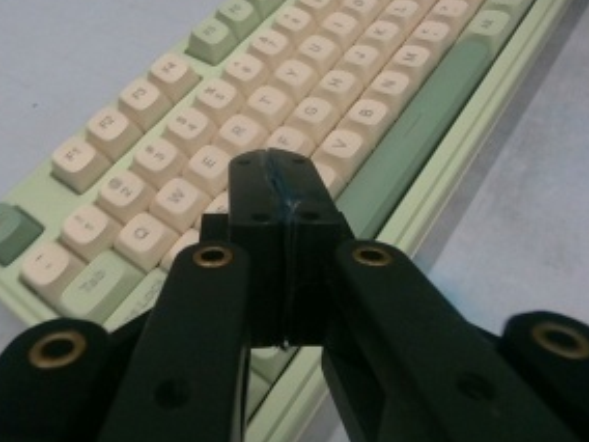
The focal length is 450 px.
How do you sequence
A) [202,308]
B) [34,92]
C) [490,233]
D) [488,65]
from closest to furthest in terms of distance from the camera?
1. [202,308]
2. [490,233]
3. [488,65]
4. [34,92]

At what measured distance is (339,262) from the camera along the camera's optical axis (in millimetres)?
80

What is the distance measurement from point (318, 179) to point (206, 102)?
0.10 meters

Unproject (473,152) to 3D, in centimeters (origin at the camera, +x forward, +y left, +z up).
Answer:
(18.9, -7.1, 2.8)

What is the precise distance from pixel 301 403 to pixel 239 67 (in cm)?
13.6

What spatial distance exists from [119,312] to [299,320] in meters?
0.08

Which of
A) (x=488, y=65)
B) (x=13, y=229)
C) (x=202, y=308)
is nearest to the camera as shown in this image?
(x=202, y=308)

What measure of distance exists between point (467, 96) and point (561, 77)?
64 mm

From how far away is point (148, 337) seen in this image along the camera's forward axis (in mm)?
59

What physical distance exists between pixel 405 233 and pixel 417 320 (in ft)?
0.32

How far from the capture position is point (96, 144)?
17.3 cm

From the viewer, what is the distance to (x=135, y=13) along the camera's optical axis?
0.28 meters

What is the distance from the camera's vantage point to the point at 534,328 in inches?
2.70

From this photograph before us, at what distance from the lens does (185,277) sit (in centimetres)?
7.2

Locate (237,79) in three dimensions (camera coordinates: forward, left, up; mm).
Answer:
(190, 25, 60)

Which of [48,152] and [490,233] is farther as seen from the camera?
[48,152]

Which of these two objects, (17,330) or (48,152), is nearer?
(17,330)

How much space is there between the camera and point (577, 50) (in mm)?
234

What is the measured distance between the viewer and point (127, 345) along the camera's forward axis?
0.07 metres

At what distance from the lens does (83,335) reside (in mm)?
62

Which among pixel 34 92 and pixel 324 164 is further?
pixel 34 92

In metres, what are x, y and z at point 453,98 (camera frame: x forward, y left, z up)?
(0.183, -0.061, 0.048)
